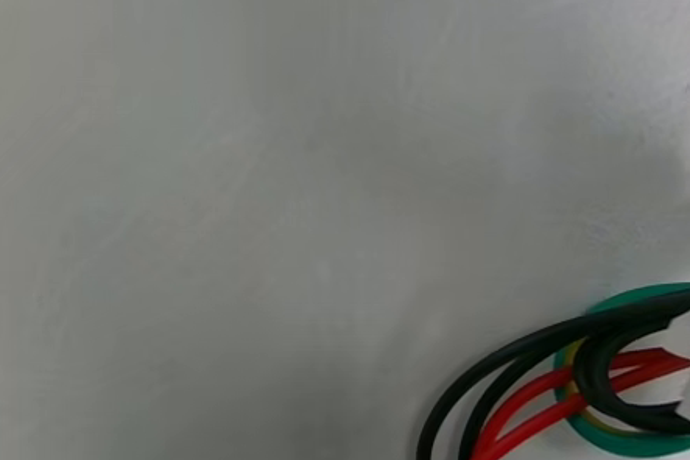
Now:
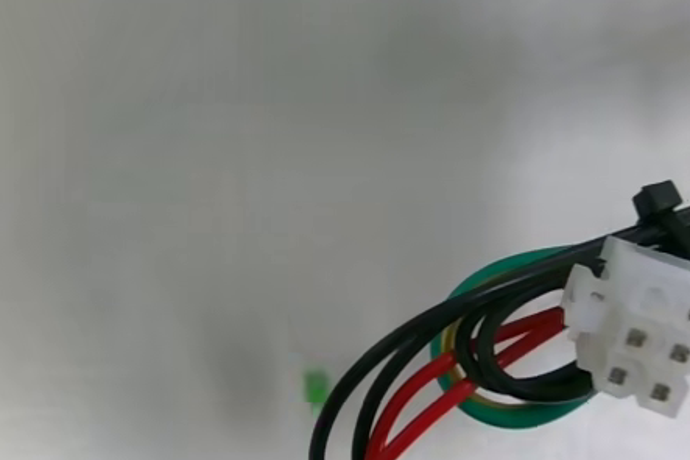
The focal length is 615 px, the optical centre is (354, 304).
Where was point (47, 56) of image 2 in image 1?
[93, 132]
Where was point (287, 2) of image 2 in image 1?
[430, 65]
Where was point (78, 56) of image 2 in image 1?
[136, 133]
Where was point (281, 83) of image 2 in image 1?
[414, 175]
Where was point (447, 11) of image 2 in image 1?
[652, 83]
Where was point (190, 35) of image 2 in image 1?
[293, 107]
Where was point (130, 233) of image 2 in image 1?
[198, 364]
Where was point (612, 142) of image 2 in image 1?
out of view
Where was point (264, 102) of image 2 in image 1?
[389, 199]
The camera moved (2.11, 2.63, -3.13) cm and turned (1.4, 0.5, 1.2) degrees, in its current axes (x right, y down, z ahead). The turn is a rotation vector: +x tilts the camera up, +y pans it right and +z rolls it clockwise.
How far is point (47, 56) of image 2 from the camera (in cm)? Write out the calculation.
In image 1: (93, 132)
Lens distortion: small
Corrected for the turn = (93, 132) rotated by (-1.4, -0.5, -1.2) degrees = (85, 153)
Disparity in y = 153 - 56 = 97 px
Pixels from centre = 153 - 304 = -151 px
Depth = (focal length × move down - pixels from centre × move ahead) / disparity = (615 × 2.63 - (-151) × (-3.13)) / 97 = (1617.45 - 472.63) / 97 = 1144.82 / 97 = 11.8 cm
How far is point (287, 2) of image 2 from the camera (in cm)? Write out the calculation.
In image 1: (430, 65)
Lens distortion: small
Corrected for the turn = (430, 65) rotated by (-1.4, -0.5, -1.2) degrees = (419, 81)
Disparity in x = 419 - 287 = 132 px
Pixels from centre = 419 - 354 = 65 px
Depth = (focal length × move right - pixels from centre × move ahead) / disparity = (615 × 2.11 - 65 × (-3.13)) / 132 = (1297.65 - (-203.45)) / 132 = 1501.1 / 132 = 11.4 cm
